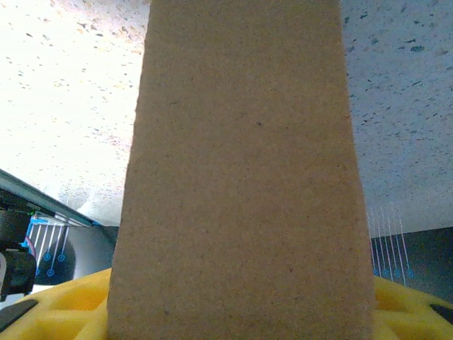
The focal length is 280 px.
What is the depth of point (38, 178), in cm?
33.1
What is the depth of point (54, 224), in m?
0.752
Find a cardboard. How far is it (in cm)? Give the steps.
Position in the image: (241, 177)
Endpoints: (127, 170), (357, 170)
Size in pixels = 357 - 127 = 230 px
Physical size ≈ 4.8 cm
Depth = focal length · physical size / size in pixels = 280 · 4.8 / 230 = 5.8 cm
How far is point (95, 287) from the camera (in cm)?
7.2
